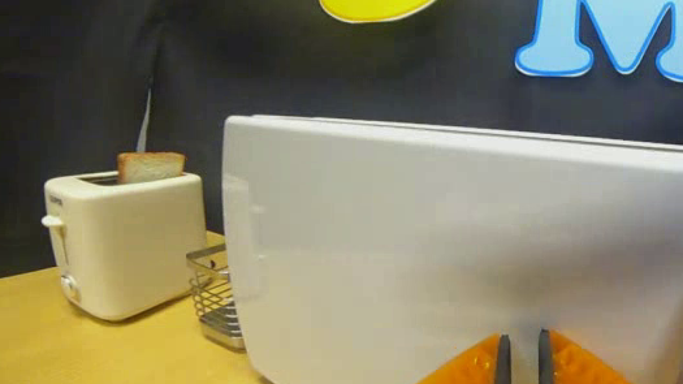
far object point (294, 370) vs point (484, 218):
point (294, 370)
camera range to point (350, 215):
7.2 inches
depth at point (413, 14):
23.2 inches
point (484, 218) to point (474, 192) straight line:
0.4 inches
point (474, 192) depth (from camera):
5.4 inches
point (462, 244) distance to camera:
5.6 inches
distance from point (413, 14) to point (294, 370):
22.0 inches
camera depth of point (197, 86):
33.9 inches
